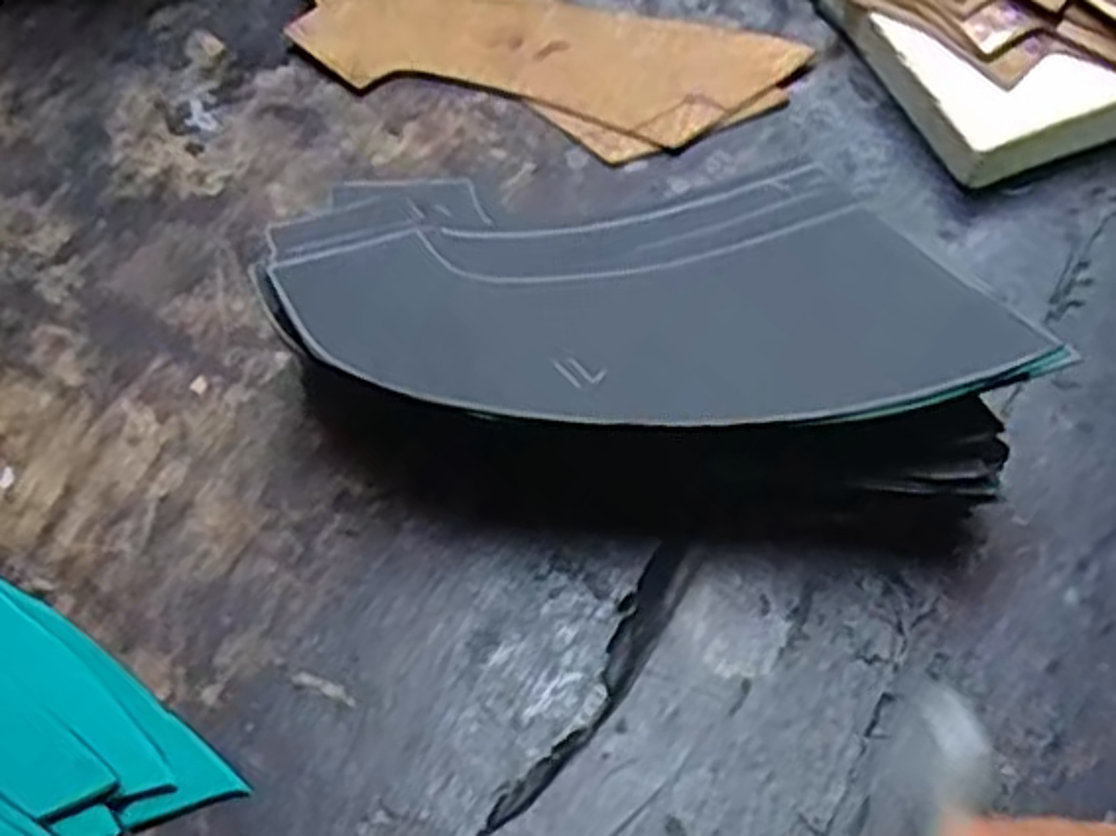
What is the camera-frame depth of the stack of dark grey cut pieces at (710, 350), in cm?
32.7
